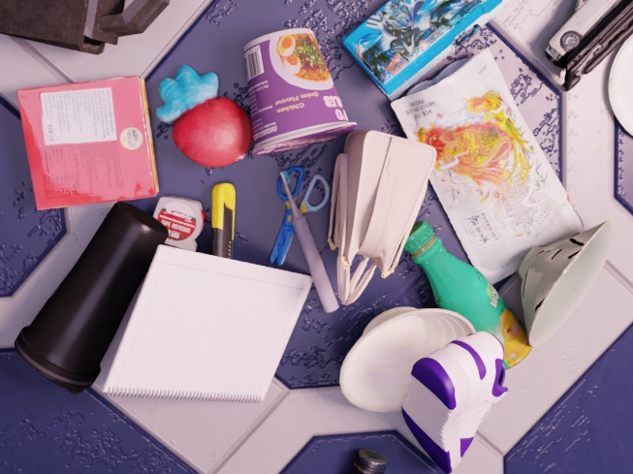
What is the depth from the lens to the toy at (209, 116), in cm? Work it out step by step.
Edge pixels: (169, 77), (236, 162)
Real size parallel to the image plane: about 12.7 cm
Size in pixels = sqrt((236 - 169)^2 + (162 - 77)^2) = 108 px
Focal length: about 890 px
Distance = focal length * real size / size in pixels = 890 * 12.7 / 108 = 104.7 cm
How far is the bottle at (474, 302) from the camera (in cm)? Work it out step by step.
Edge pixels: (407, 240), (528, 353)
Real size parallel to the image plane: about 20.4 cm
Size in pixels = sqrt((528 - 407)^2 + (353 - 240)^2) = 166 px
Distance = focal length * real size / size in pixels = 890 * 20.4 / 166 = 109.4 cm
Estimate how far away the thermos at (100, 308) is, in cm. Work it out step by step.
Edge pixels: (156, 219), (42, 375)
Real size parallel to the image plane: about 22.7 cm
Size in pixels = sqrt((156 - 42)^2 + (375 - 219)^2) = 193 px
Distance = focal length * real size / size in pixels = 890 * 22.7 / 193 = 104.7 cm
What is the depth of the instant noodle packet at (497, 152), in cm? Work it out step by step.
Edge pixels: (417, 84), (517, 268)
Real size parallel to the image plane: about 25.5 cm
Size in pixels = sqrt((517 - 417)^2 + (268 - 84)^2) = 209 px
Distance = focal length * real size / size in pixels = 890 * 25.5 / 209 = 108.6 cm
